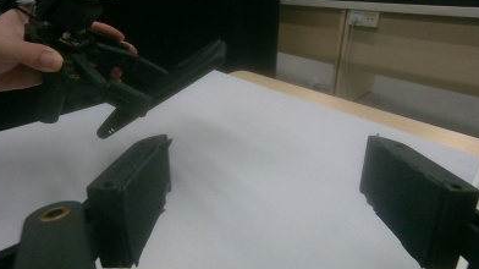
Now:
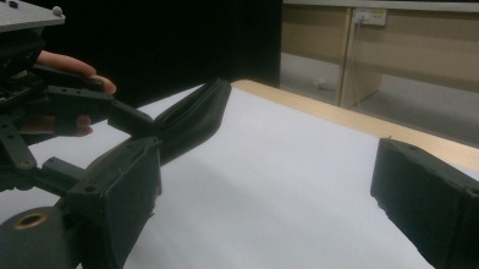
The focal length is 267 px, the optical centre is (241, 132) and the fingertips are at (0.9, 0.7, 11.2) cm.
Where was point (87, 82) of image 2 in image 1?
[118, 44]
